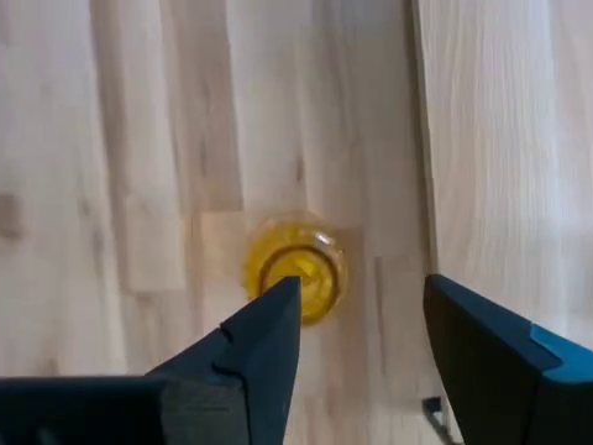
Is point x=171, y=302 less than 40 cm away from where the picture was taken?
Yep.
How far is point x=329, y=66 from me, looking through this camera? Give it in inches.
The camera sees point x=329, y=66 at a depth of 11.1 in.
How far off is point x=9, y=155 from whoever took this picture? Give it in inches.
Point x=9, y=155 lies at roughly 10.8 in from the camera.
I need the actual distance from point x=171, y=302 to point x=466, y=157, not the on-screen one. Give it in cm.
The Euclidean distance from point x=171, y=302 to point x=466, y=157 measures 21.7 cm.
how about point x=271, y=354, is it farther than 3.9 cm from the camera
Yep.
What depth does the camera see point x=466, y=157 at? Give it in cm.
The distance from the camera to point x=466, y=157 is 24.1 cm.
